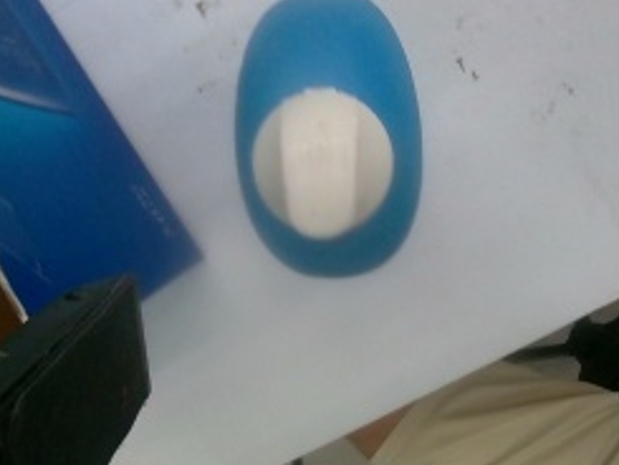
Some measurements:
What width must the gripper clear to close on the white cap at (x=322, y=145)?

That'd be about 33 millimetres.

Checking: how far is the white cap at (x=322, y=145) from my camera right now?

That's 121 millimetres.

